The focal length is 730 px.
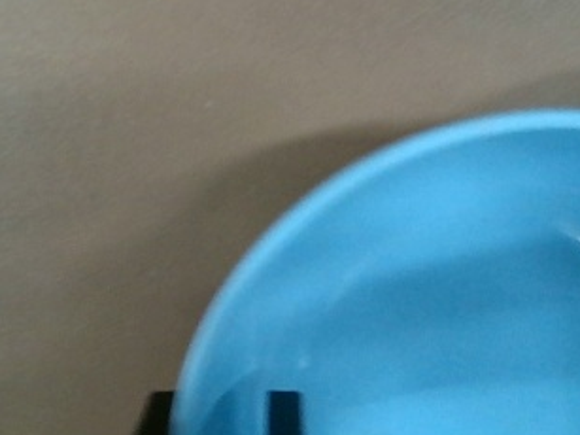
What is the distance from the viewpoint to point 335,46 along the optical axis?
0.556 feet

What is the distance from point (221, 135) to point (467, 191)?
59 mm

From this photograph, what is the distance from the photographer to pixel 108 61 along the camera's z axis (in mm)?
169

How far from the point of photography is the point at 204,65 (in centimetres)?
17.0

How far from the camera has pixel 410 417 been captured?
0.569 ft

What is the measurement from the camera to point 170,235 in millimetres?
179

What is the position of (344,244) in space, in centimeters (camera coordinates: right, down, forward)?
(1.1, 0.5, 15.5)

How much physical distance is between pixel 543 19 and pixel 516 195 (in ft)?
0.15

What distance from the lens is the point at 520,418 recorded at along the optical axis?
176 millimetres

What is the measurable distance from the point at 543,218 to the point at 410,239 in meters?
0.03

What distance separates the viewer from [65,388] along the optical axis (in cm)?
18.9

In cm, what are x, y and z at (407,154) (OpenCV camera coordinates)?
(1.9, -1.0, 11.9)

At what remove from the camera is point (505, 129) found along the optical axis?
0.12 m

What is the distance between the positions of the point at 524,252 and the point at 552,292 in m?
0.01

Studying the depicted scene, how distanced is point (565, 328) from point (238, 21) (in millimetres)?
103

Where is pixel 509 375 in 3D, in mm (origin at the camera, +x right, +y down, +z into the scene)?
(51, 36, 173)

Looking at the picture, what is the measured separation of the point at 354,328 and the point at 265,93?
0.189 ft

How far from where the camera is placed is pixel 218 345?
0.13 meters
